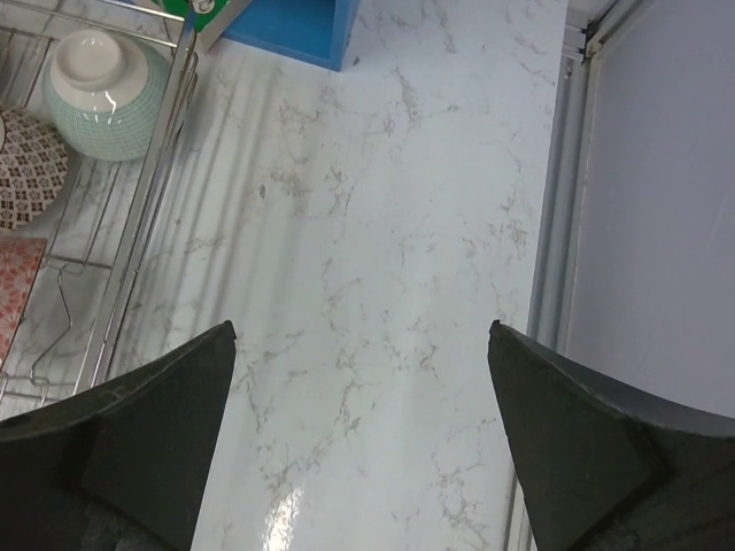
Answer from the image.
In the left-right direction, the brown-patterned bowl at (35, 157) is displaced from the claw by 24.9 cm left.
Along the gripper's pointing direction, the brown-patterned bowl lies ahead of the fingertips by 21.0 cm.
